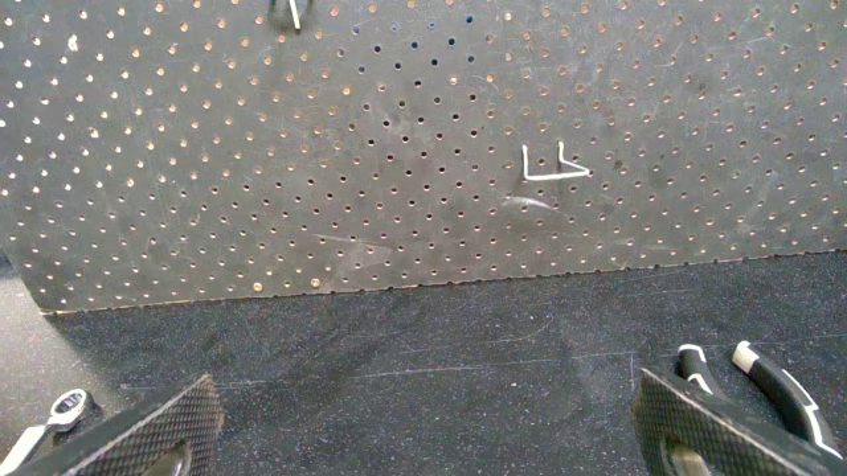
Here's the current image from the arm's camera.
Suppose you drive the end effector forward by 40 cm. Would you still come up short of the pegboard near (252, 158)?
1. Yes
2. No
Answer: 2. No
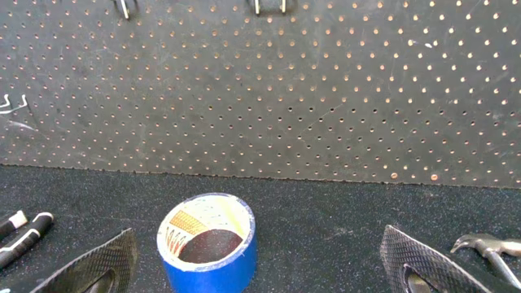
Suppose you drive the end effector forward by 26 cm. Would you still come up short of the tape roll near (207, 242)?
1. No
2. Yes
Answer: 1. No
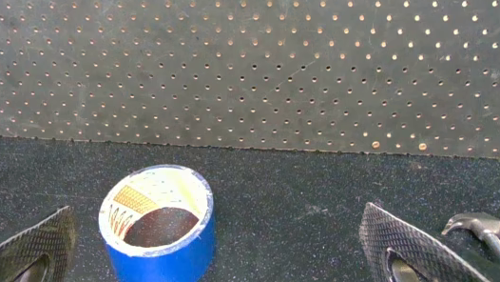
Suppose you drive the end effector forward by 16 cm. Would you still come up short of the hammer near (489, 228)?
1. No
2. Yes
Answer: 1. No
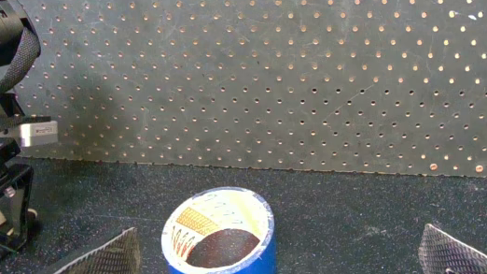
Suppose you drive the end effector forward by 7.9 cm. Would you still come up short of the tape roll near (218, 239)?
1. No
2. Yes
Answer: 2. Yes
